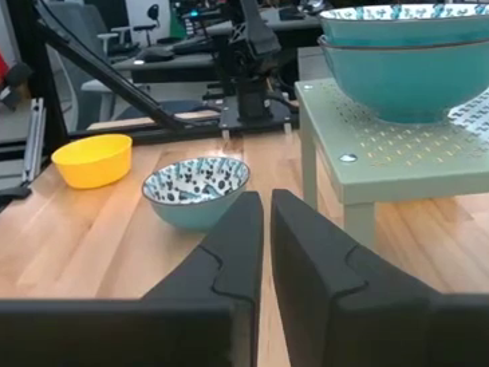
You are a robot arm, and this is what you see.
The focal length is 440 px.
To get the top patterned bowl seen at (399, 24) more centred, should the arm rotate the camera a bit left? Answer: No.
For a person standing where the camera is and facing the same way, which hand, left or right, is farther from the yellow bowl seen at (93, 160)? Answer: Right.
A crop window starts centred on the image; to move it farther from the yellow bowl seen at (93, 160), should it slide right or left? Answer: Right.
